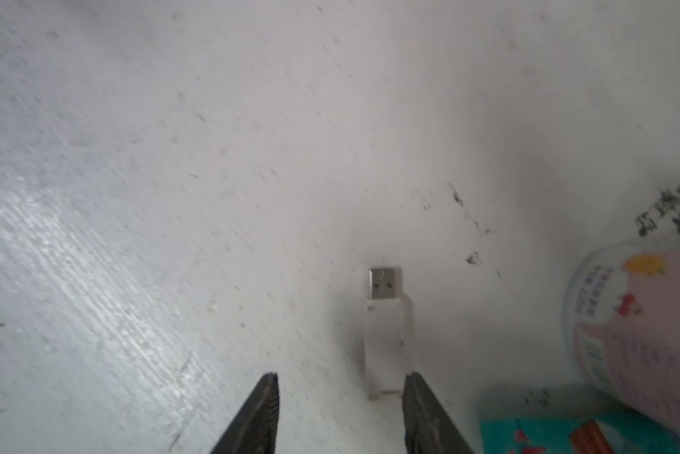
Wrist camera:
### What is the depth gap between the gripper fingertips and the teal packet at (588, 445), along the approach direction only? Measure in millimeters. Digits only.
15

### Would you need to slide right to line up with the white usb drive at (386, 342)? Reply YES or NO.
YES

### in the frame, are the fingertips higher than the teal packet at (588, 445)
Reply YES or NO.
YES

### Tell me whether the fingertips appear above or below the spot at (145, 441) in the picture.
above

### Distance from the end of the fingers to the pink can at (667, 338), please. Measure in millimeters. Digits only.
124

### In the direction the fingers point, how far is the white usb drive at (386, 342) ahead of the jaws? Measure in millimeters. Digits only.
37

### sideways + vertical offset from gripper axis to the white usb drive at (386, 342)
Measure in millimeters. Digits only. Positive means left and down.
-20, 20

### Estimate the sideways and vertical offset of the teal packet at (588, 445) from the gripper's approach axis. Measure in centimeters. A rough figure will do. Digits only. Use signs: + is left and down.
-11, 5

